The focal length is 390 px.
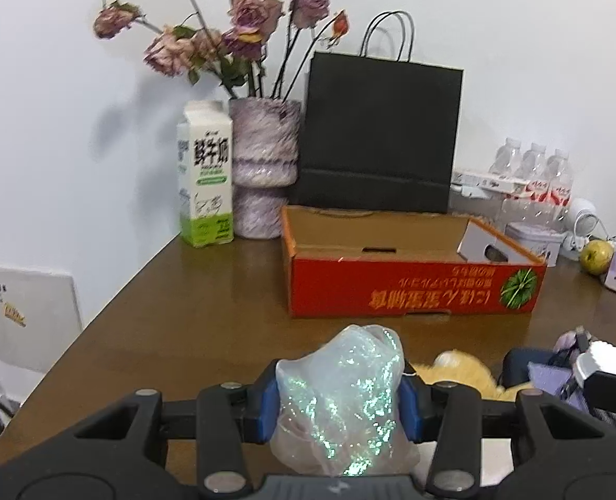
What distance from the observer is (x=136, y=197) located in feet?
2.582

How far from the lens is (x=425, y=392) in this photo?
10.9 centimetres

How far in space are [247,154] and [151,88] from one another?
0.978 ft

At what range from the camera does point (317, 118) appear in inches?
24.33

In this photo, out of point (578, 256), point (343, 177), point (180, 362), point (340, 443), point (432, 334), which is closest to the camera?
point (340, 443)

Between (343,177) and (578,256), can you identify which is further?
(578,256)

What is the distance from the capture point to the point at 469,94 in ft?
2.255

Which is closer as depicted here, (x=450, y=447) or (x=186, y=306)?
(x=450, y=447)

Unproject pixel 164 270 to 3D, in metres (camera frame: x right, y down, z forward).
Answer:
(-0.206, 0.028, 0.534)

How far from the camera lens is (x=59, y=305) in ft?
2.870

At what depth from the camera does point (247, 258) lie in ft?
1.956

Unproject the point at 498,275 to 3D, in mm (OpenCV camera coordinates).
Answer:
(231, 29, 435)

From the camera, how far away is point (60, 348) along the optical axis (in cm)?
92.1

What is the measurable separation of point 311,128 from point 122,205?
1.503 feet

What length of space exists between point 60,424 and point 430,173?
0.621 metres

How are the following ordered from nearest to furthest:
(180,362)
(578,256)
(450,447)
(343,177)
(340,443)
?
(450,447) < (340,443) < (180,362) < (343,177) < (578,256)

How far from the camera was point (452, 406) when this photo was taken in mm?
88

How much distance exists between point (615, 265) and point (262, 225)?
646mm

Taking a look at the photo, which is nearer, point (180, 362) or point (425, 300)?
point (180, 362)

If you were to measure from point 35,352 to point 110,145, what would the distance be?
2.217 feet

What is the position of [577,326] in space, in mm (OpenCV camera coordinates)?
(362, 100, 430)

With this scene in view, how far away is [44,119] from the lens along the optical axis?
73.0 centimetres

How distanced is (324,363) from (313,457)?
32 mm
